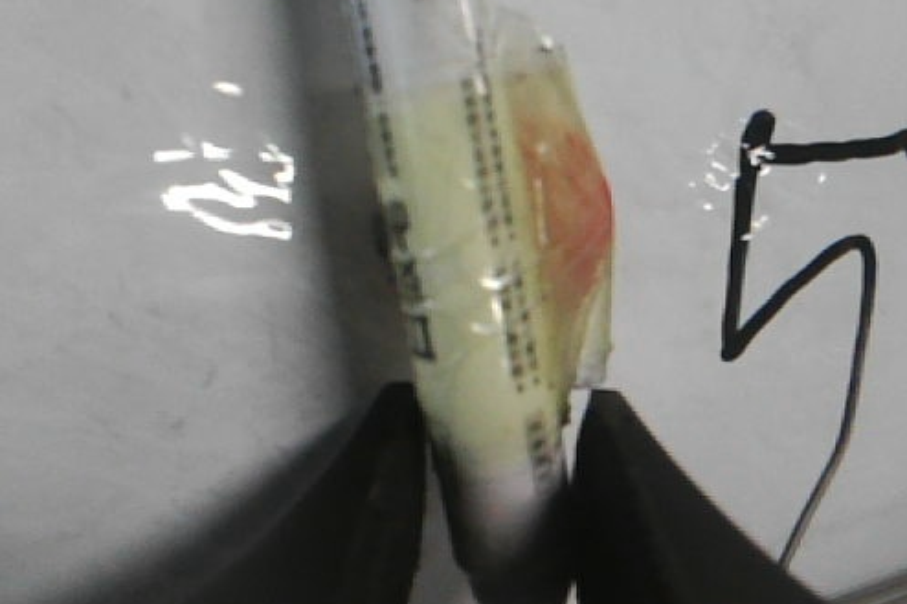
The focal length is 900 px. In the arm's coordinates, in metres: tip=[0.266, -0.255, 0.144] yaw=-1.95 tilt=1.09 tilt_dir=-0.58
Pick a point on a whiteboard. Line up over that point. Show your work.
Whiteboard: pixel (112, 404)
Spot straight below the gripper: (495, 455)
Error right in the picture ~ -0.045 m
Error up in the picture ~ -0.006 m, ignoring height (the point only appears above the landing spot because of the viewpoint)
Picture right, in the arm's axes = (cos(yaw), sin(yaw)) = (cos(-1.95), sin(-1.95)) = (-0.370, -0.929)
Picture up, in the arm's axes = (-sin(yaw), cos(yaw)) = (0.929, -0.370)
Move = error right * picture right + error up * picture up = -0.045 * (-0.370, -0.929) + (-0.006) * (0.929, -0.370) = (0.011, 0.044) m
Target = tip + move = (0.266, -0.255) + (0.011, 0.044) = (0.277, -0.211) m
Length of the move = sqrt(0.011**2 + 0.044**2) = 0.045 m
Already lined up (within 0.02 m)? 0.045 >= 0.02, so no
